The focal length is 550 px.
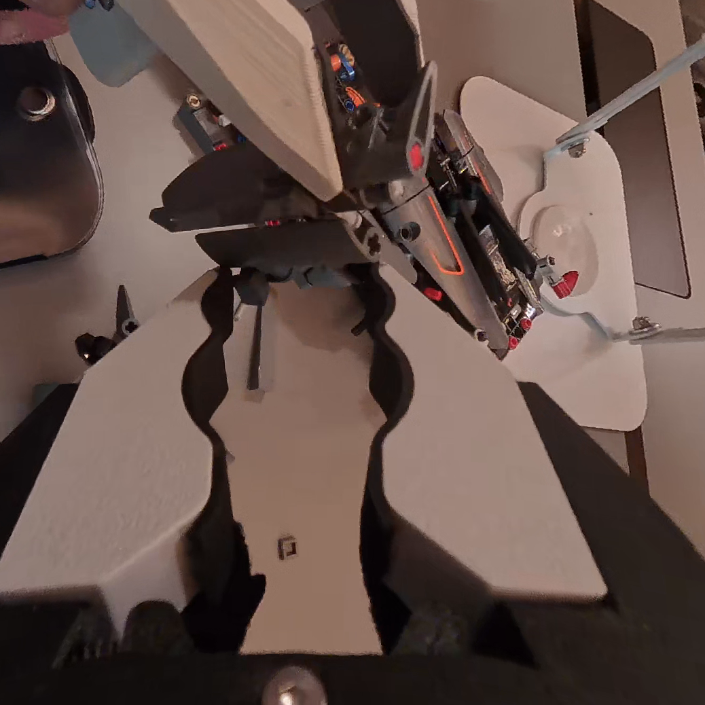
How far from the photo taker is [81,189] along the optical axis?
195mm

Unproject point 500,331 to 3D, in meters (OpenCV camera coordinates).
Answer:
(0.067, -0.011, 0.265)

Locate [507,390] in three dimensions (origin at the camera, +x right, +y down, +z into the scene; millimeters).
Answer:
(25, 6, 95)

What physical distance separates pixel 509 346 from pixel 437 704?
23.1cm

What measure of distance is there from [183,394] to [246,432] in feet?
0.504

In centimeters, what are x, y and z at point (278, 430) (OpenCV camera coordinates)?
(-3.5, 3.4, 24.6)

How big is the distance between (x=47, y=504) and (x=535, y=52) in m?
0.459

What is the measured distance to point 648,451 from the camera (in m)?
0.404

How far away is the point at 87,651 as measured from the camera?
59 mm

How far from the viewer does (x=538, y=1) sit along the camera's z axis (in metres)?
0.429

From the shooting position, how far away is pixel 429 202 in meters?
0.237

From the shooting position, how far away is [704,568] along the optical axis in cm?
7.1

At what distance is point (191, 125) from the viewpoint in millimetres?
239

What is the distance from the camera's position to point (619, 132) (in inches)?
18.12

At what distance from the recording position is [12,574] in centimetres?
6.1
